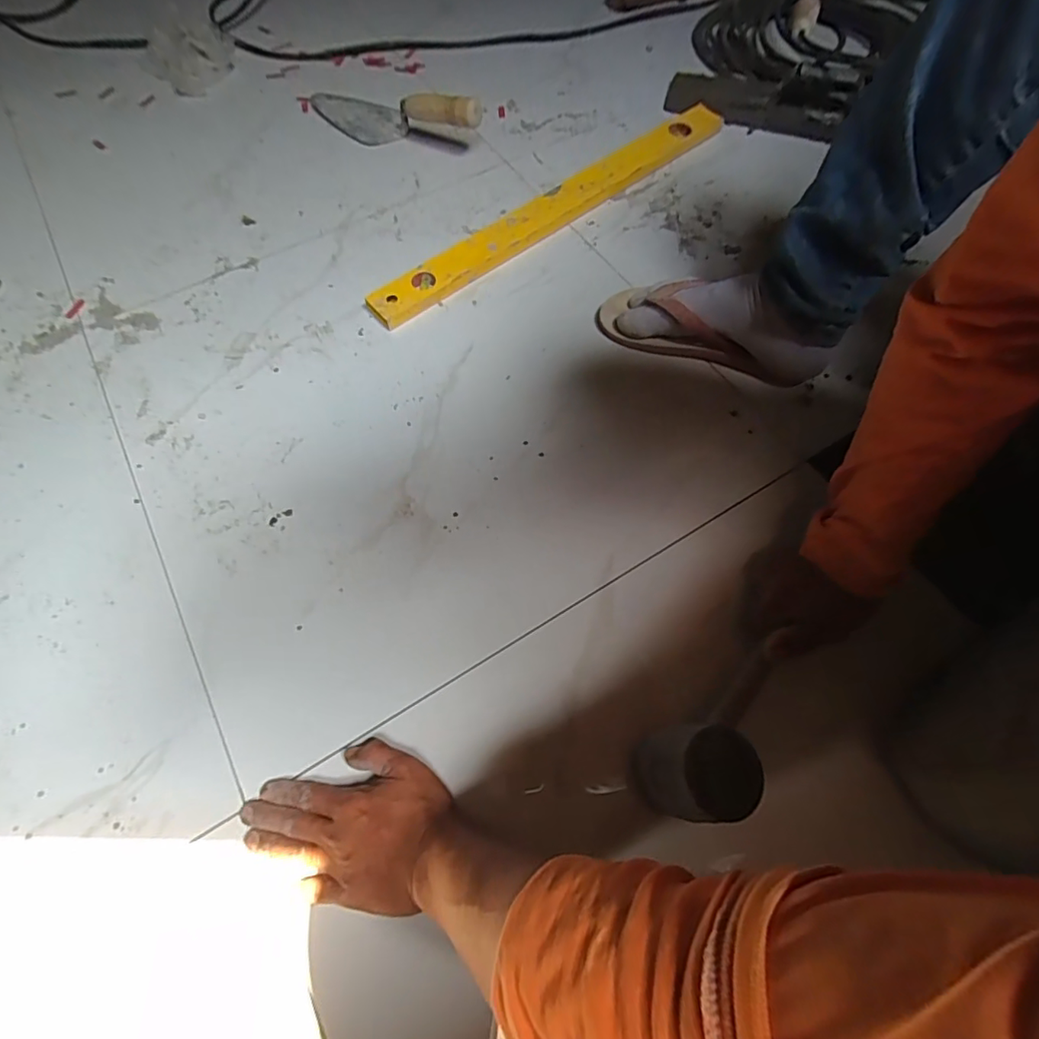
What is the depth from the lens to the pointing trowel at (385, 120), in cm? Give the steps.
Opposite edges: (312, 109), (482, 110)
Real size across the view: about 24.8 cm
Size in pixels = sqrt((482 - 312)^2 + (110 - 109)^2) = 170 px
Focal length: about 530 px
Depth = focal length * real size / size in pixels = 530 * 24.8 / 170 = 77.3 cm
